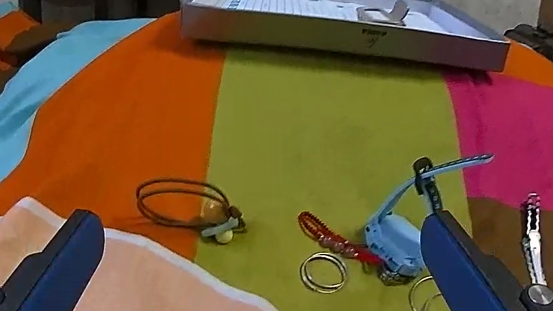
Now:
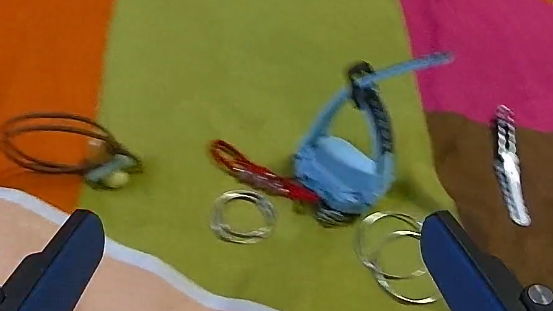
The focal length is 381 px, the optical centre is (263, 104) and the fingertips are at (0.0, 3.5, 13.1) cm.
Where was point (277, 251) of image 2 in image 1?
[350, 300]
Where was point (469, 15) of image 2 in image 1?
[510, 114]
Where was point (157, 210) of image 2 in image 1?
[259, 263]
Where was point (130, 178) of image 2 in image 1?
[235, 236]
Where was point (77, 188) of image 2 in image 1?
[192, 240]
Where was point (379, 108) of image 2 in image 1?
[435, 194]
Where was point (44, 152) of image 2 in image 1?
[167, 209]
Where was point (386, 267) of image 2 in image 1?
out of view
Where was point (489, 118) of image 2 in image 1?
[520, 203]
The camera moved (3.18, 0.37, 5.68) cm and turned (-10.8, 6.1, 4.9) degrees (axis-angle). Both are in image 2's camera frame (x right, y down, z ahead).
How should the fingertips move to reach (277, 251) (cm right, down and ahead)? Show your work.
Same point in image 1: (350, 300)
Lens distortion: too large to triangulate
Depth by eye ≈ 17.8 cm
Right of the camera ≈ 0.7 cm
Down from the camera ≈ 7.3 cm
From the fingertips = (right, down, depth) − fingertips = (0.7, 7.3, 17.8) − (0.0, 3.5, 13.1) = (0.7, 3.8, 4.7) cm
If I closed now, would that point be between the fingertips? no
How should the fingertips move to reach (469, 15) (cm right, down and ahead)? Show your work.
Same point in image 1: (510, 114)
Lens distortion: too large to triangulate
Depth by eye ≈ 28.9 cm
Right of the camera ≈ 17.8 cm
Down from the camera ≈ -7.7 cm
From the fingertips = (right, down, depth) − fingertips = (17.8, -7.7, 28.9) − (0.0, 3.5, 13.1) = (17.8, -11.2, 15.8) cm
If I closed now, would that point be between the fingertips? no
